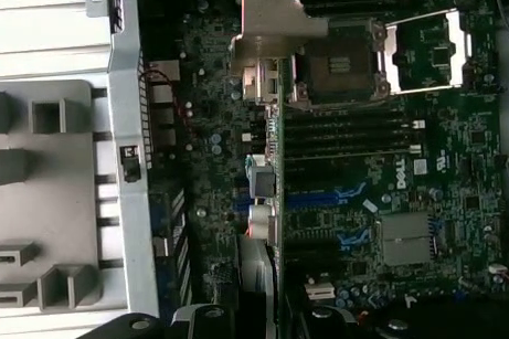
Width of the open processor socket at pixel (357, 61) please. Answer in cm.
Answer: 7.5cm, roughly.
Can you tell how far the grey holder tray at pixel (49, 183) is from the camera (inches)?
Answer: Looks like 15.6in.
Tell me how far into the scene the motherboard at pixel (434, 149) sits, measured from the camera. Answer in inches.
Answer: Close to 15.2in.
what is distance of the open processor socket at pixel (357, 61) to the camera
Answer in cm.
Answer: Roughly 37.9cm.
